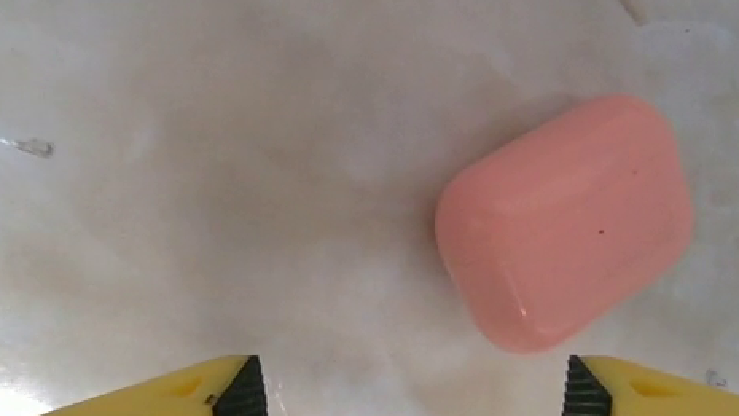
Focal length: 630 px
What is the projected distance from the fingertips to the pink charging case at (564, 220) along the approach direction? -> The pink charging case at (564, 220) is 4.2 cm ahead.
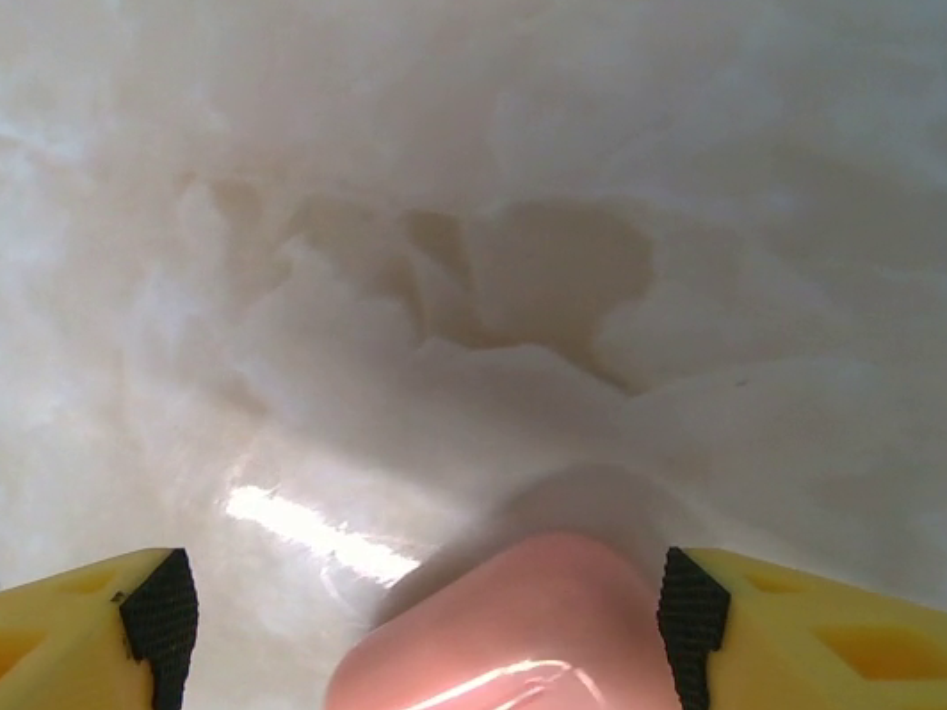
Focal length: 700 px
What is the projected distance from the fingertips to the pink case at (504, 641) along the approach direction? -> The pink case at (504, 641) is 0.6 cm ahead.
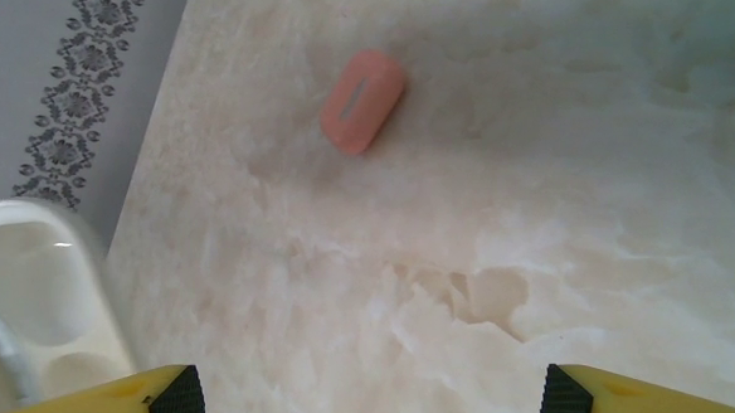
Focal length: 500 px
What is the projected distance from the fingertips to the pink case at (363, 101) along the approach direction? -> The pink case at (363, 101) is 20.2 cm ahead.
